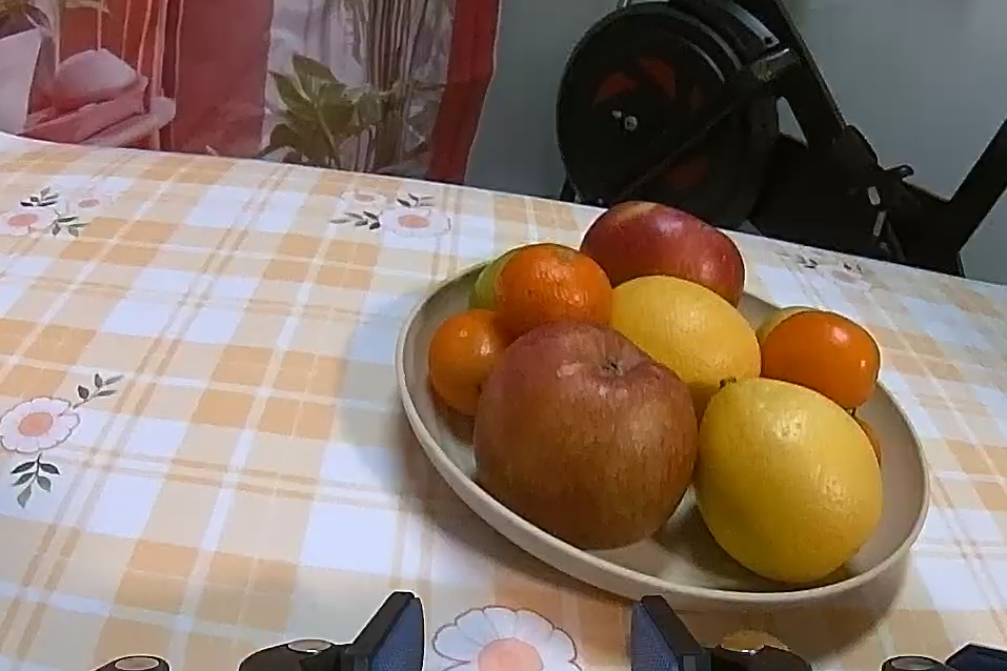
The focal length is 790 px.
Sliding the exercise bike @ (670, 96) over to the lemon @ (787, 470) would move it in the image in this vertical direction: down.
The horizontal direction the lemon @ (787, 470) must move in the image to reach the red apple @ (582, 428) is left.
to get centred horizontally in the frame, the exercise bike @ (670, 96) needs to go left.
